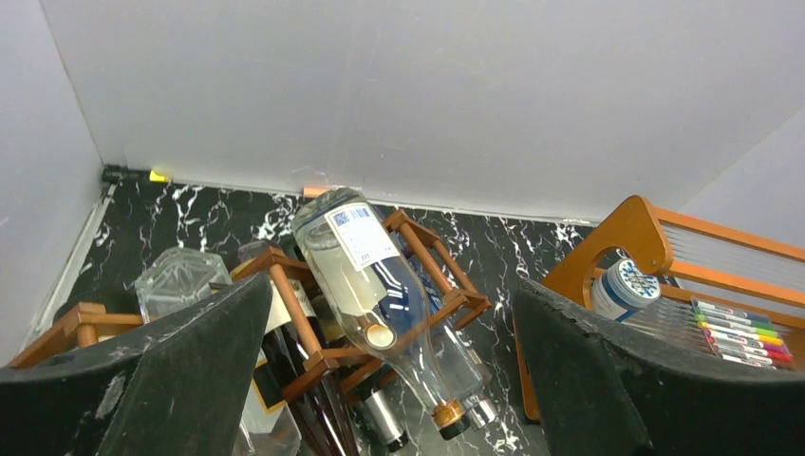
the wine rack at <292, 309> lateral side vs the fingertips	Left
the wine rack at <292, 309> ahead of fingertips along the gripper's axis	10.1cm
